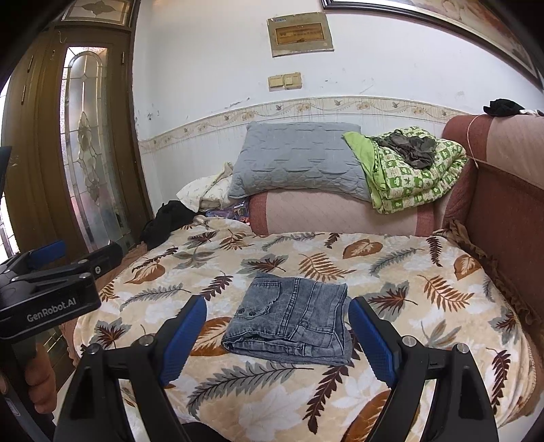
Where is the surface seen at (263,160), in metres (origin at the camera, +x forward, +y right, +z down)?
(0.834, -0.052, -0.332)

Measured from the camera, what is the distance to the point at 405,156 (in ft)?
2.110

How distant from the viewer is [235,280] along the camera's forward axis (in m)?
0.598

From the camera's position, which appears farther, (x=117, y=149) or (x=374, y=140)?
(x=117, y=149)

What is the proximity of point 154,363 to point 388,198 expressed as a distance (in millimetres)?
742

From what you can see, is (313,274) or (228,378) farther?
(313,274)

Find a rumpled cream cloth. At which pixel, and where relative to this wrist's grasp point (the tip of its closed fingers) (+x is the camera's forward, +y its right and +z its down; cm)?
[207, 192], offset (80.6, -32.2, -26.0)

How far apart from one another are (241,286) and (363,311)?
0.499 metres

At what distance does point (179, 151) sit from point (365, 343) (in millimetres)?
1434

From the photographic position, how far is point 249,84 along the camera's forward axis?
905 mm

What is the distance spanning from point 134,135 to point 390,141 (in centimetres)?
154.2

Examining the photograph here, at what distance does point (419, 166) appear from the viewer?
0.591 meters

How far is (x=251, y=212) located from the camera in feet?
3.025

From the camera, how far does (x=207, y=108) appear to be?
1017mm

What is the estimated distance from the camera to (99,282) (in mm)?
571

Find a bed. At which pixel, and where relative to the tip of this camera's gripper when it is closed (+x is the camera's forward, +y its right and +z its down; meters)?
(425, 306), offset (0.266, 0.364, 0.126)

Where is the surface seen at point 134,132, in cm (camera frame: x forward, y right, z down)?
(106.6, -98.3, -75.2)

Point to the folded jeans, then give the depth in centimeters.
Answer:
(292, 323), 36.7 centimeters

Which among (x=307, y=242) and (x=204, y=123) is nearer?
(x=307, y=242)

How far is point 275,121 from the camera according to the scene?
97.0 centimetres

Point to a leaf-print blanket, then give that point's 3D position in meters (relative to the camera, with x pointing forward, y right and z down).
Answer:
(272, 401), at (0.269, -0.005, 0.266)

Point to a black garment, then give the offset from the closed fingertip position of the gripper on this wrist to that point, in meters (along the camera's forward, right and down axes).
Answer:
[163, 221], offset (0.771, -0.540, -0.125)
